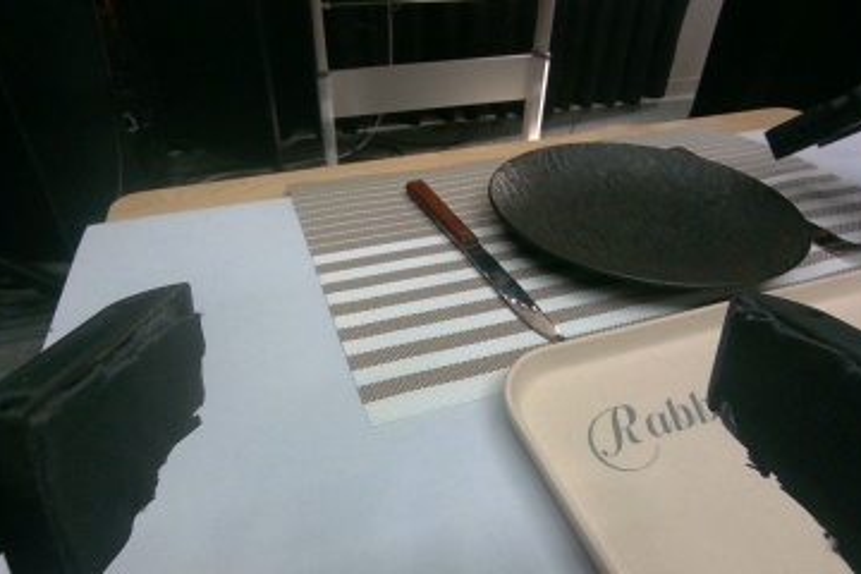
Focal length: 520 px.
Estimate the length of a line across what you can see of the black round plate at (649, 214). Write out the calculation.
True size ~ 20.0 cm
Edge pixels: (492, 199), (808, 231)
Size in pixels = sqrt((808 - 492)**2 + (231 - 199)**2) = 318 px
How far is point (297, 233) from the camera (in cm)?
37.6
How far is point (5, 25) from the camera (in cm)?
103.2
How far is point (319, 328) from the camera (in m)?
0.29
